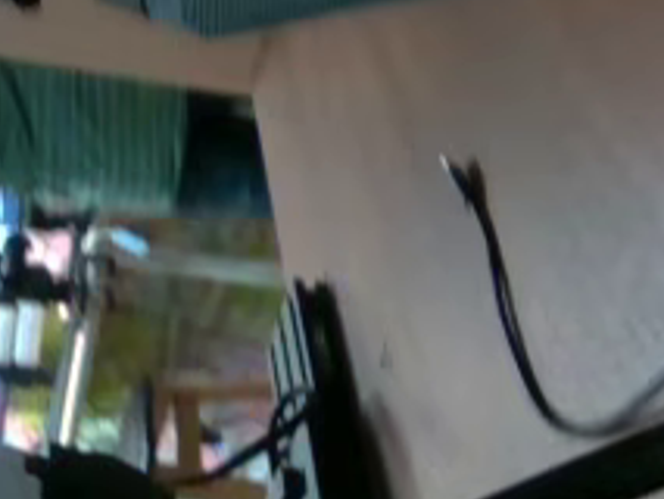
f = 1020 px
How far from the camera would you say point <375, 481> is?
1: 19.3in 2: 9.3in 3: 39.9in 4: 82.3in
-> 1
quick q: point <188, 45> under 10in from the cam?
1: No 2: Yes
-> 1
Can you tell how far point <456, 285> is from the camera?
1: 3.7in 2: 36.7in 3: 17.1in 4: 8.0in
-> 3
Say whether point <344, 238> sits closer to the lens than point <406, 325> does.
1: Yes 2: No
-> 2
